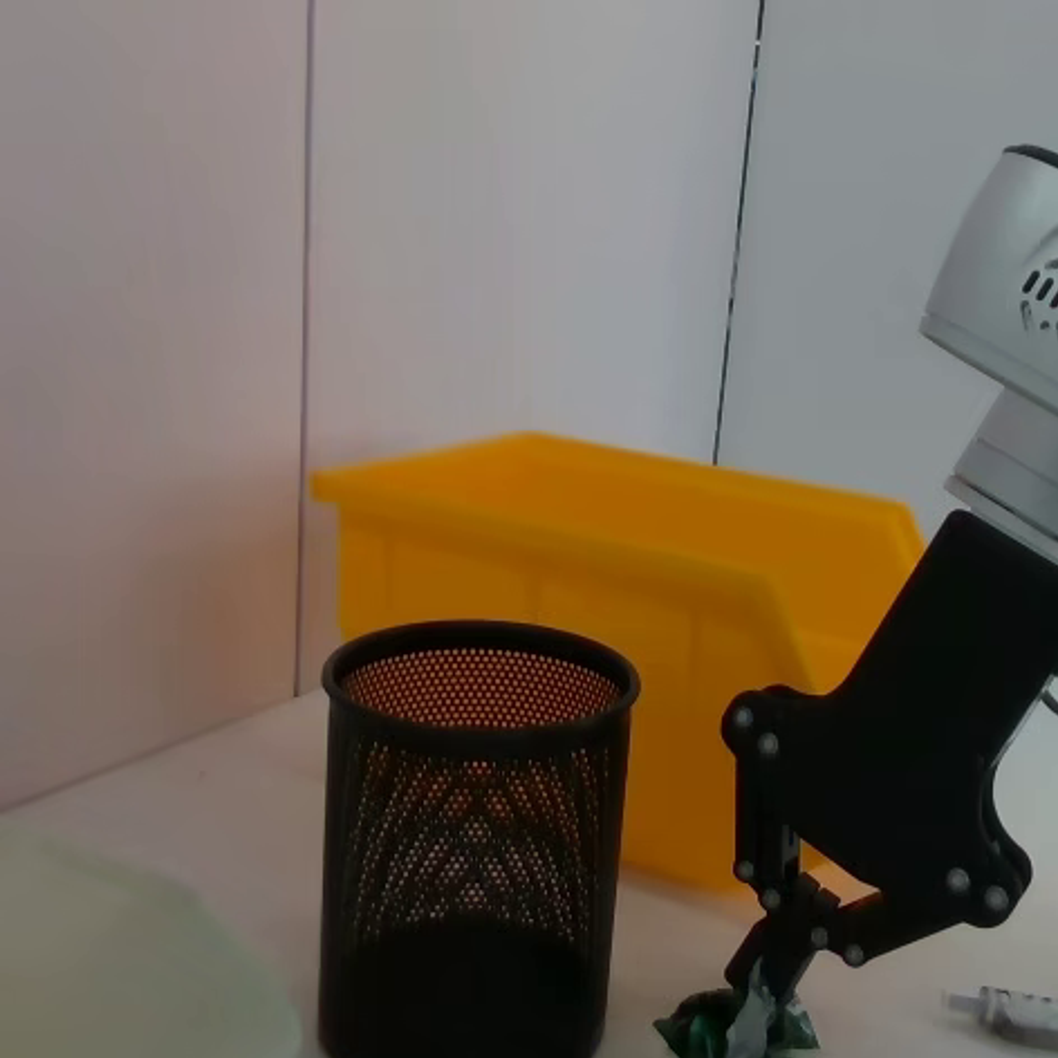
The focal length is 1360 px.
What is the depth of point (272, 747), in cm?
54.1
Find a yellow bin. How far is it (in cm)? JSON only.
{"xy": [729, 581], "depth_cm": 41.6}
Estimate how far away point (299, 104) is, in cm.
53.0
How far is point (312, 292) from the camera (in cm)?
55.5
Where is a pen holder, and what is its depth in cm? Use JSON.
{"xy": [476, 734], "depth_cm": 31.9}
